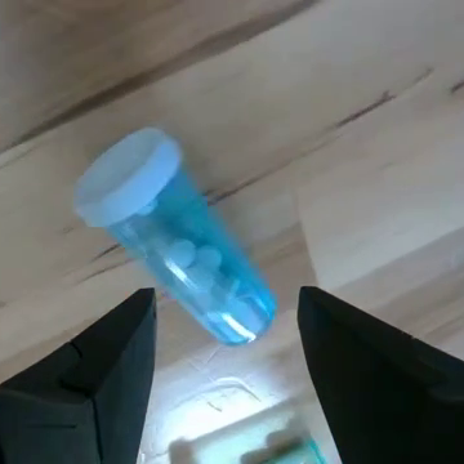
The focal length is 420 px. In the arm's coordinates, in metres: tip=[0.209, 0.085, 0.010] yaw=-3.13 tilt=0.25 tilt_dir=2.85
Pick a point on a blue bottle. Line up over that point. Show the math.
Blue bottle: at (177, 239)
Going straight down, the gripper lands at: (228, 289)
Offset right in the picture ≈ -0.014 m
Offset up in the picture ≈ 0.016 m
Picture right, in the arm's axes = (cos(yaw), sin(yaw)) = (cos(-3.13), sin(-3.13)) = (-1.000, -0.012)
Picture up, in the arm's axes = (-sin(yaw), cos(yaw)) = (0.012, -1.000)
Move = offset right × picture right + offset up × picture up = -0.014 × (-1.000, -0.012) + 0.016 × (0.012, -1.000) = (0.014, -0.016) m
Target = tip + move = (0.209, 0.085) + (0.014, -0.016) = (0.223, 0.069) m
Length of the move = √(0.014² + (-0.016)²) = 0.021 m
Lined up to begin with (within 0.02 m)? 0.021 ≥ 0.02, so no
